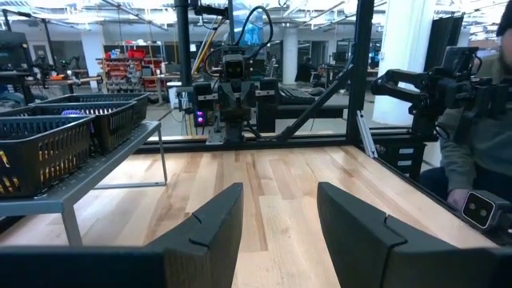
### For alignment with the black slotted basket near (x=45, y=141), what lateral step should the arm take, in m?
left 0.198

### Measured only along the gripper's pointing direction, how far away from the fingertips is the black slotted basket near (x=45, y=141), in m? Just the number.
0.117

